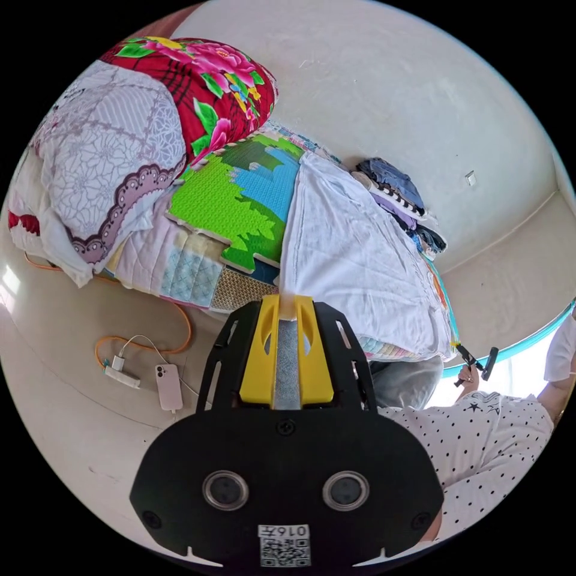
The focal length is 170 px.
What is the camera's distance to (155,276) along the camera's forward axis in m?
0.20

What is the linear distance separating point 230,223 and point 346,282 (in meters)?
0.25

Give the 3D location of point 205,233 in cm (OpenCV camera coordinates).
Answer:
(-12.6, -8.7, 21.9)

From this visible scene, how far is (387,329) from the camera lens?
37.7cm

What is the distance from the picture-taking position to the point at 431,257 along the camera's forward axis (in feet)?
3.29

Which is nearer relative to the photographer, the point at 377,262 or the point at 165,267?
the point at 165,267

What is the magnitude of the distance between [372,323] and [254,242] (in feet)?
0.98

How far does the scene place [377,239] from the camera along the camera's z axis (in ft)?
1.71

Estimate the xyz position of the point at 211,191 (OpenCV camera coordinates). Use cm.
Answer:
(-13.7, -17.3, 23.8)

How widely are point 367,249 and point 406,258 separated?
1.119 feet

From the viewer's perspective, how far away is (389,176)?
748 millimetres

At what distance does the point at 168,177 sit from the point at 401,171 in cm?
138.3

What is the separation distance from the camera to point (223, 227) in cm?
23.2

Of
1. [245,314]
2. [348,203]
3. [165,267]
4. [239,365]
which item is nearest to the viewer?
[239,365]

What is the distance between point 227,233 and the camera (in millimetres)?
233

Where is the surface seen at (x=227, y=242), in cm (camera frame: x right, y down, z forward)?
(-9.6, -7.5, 23.5)

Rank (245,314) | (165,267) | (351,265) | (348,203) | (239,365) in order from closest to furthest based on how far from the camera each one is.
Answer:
(239,365) < (245,314) < (165,267) < (351,265) < (348,203)

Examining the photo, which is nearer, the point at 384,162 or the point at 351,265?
the point at 351,265

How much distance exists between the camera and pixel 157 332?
0.60 meters

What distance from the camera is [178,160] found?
0.511 feet

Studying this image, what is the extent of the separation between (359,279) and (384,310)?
0.11 metres

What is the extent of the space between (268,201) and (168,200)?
0.19 metres

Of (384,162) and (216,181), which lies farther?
(384,162)
